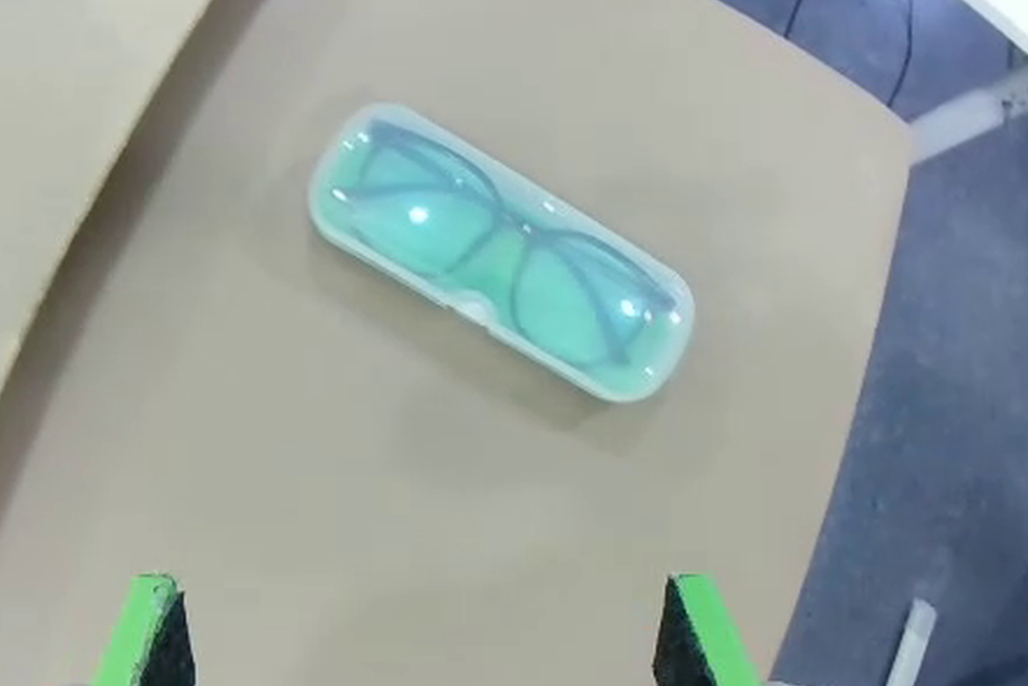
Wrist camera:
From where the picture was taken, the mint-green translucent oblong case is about 318 mm away.
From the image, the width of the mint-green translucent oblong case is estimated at 58 mm.
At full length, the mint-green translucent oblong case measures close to 160 mm.
